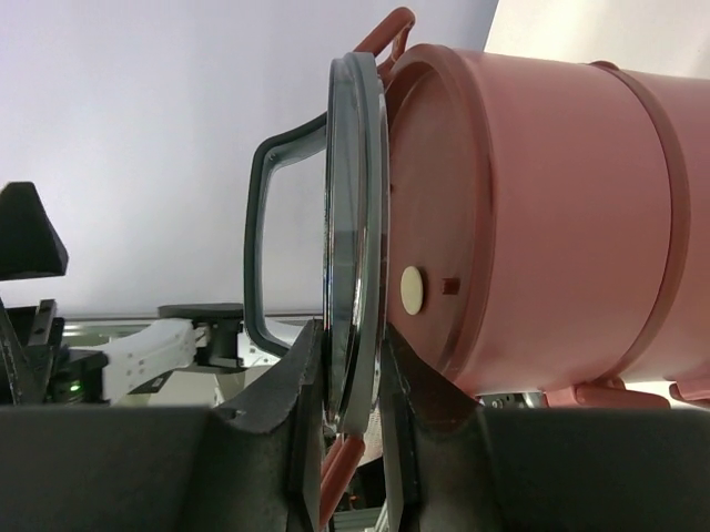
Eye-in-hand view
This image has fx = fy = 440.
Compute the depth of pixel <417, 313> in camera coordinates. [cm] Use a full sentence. The distance between the lens and pixel <417, 313> is 18.1 cm.
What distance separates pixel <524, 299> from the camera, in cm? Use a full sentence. The depth of pixel <524, 299> is 13.0 cm.
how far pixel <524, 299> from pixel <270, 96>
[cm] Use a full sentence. The segment joining pixel <524, 299> and pixel <270, 96> has a length of 58.2 cm.
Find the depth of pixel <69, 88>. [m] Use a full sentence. Relative to the camera, pixel <69, 88> sits at a depth of 0.573 m.
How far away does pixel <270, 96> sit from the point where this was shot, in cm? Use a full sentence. The range from the camera to pixel <270, 96> is 62.0 cm.
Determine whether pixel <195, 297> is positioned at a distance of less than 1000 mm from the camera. yes
